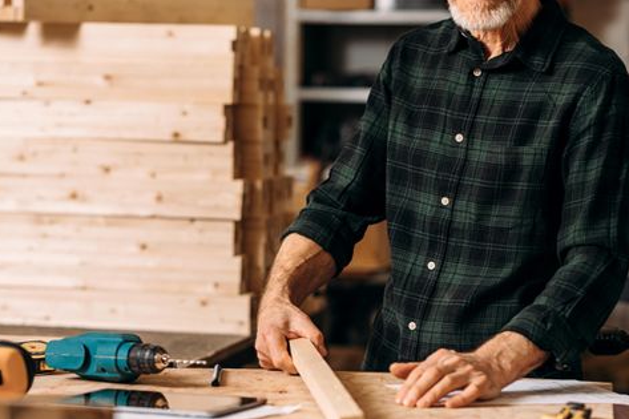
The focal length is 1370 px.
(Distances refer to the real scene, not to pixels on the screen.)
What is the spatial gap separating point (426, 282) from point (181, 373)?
628mm

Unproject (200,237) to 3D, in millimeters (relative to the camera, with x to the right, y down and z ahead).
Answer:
(-325, 79, 3895)

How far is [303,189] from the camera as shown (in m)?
6.30

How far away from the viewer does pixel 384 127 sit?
10.5 feet

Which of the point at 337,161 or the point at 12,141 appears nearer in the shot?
the point at 337,161

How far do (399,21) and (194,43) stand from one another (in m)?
4.14

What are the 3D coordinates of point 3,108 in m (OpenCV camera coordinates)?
(-0.90, -0.29, 3.95)

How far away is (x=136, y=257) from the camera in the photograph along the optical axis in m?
3.93

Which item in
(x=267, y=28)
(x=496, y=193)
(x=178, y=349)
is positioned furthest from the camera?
(x=267, y=28)

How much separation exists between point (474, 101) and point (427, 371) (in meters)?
0.84

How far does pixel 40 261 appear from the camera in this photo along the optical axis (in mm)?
3972

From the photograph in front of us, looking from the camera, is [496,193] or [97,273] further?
[97,273]

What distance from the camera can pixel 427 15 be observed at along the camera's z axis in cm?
780

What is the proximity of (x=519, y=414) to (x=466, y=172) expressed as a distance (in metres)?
0.79

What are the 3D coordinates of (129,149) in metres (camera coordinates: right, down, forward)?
(-0.52, -0.17, 3.89)

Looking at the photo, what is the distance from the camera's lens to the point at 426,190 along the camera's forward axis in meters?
3.05

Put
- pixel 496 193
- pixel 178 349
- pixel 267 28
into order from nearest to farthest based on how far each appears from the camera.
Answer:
pixel 496 193 → pixel 178 349 → pixel 267 28

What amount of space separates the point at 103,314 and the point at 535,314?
1.73 meters

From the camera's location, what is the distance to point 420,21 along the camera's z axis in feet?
25.8

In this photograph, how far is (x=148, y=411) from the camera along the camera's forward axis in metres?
2.26

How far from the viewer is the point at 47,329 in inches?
154

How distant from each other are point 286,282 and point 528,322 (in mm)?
614

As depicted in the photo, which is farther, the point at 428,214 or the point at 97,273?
the point at 97,273
